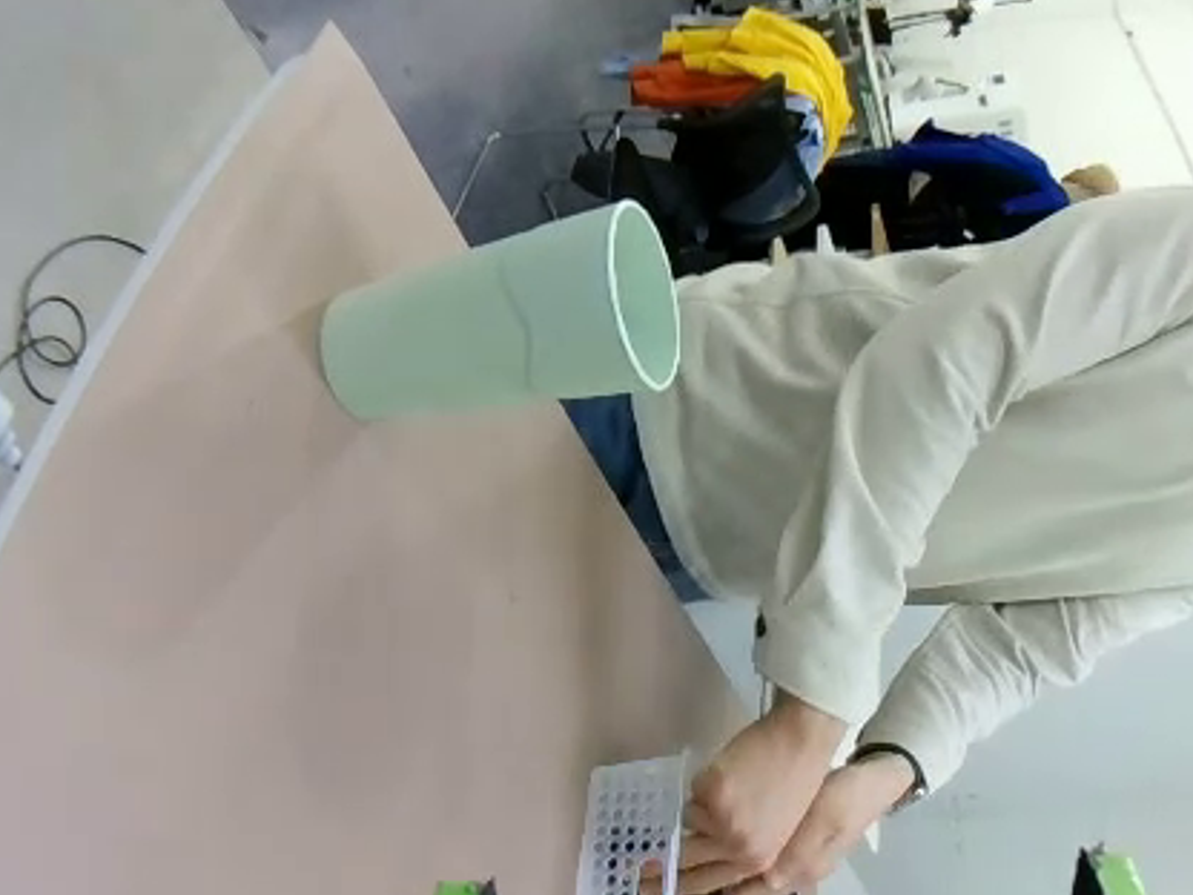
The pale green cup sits 426 mm from the camera.
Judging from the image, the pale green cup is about 173 mm long.
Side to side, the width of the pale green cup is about 72 mm.
